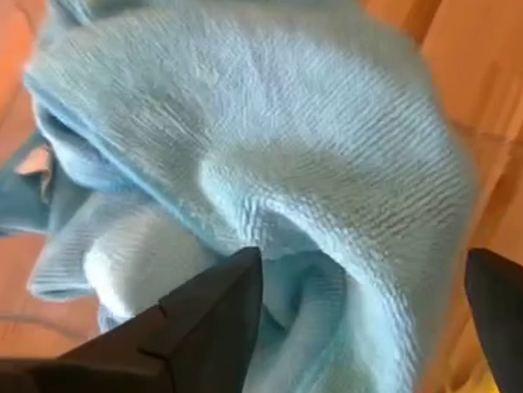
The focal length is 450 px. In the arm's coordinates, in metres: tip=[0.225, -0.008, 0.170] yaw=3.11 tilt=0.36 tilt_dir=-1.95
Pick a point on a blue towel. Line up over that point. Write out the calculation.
Blue towel: at (244, 127)
Where the gripper would land: (336, 243)
Offset right in the picture ≈ -0.034 m
Offset up in the picture ≈ 0.046 m
Picture right, in the arm's axes = (cos(yaw), sin(yaw)) = (cos(3.11), sin(3.11)) = (-1.000, 0.032)
Picture up, in the arm's axes = (-sin(yaw), cos(yaw)) = (-0.032, -1.000)
Move = offset right × picture right + offset up × picture up = -0.034 × (-1.000, 0.032) + 0.046 × (-0.032, -1.000) = (0.033, -0.047) m
Target = tip + move = (0.225, -0.008) + (0.033, -0.047) = (0.258, -0.055) m
Distance to move = √(0.033² + (-0.047)²) = 0.057 m
Lined up to begin with (within 0.02 m)? 0.057 ≥ 0.02, so no
